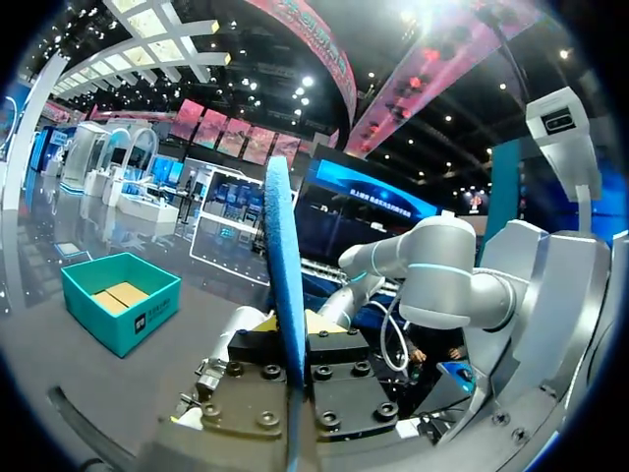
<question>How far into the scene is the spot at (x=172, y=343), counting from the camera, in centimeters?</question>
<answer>47.6 cm</answer>
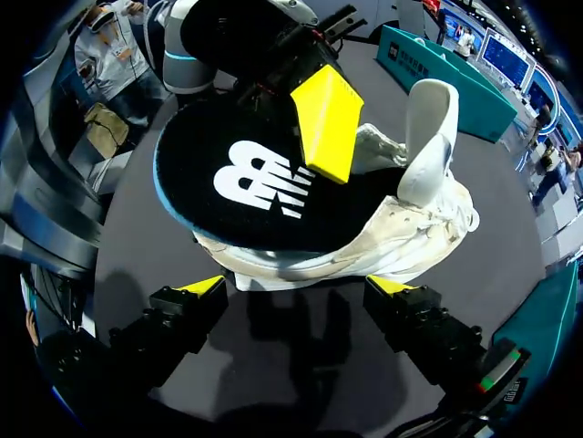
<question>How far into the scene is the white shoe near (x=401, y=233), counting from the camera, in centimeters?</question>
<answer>9.9 cm</answer>
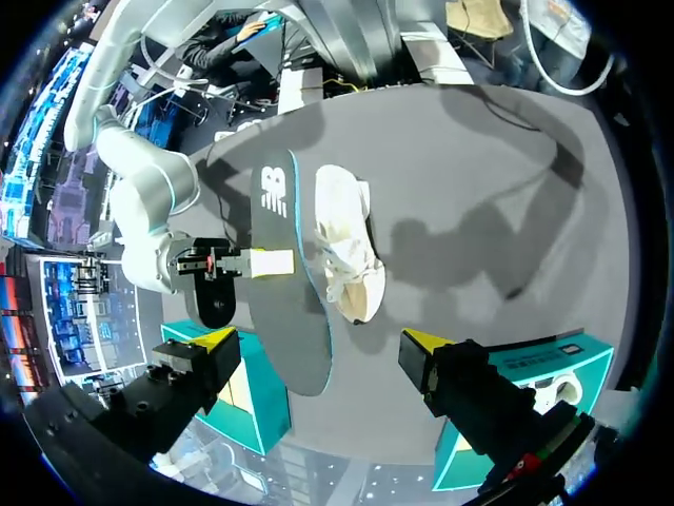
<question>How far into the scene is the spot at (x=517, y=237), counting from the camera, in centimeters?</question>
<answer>32.6 cm</answer>
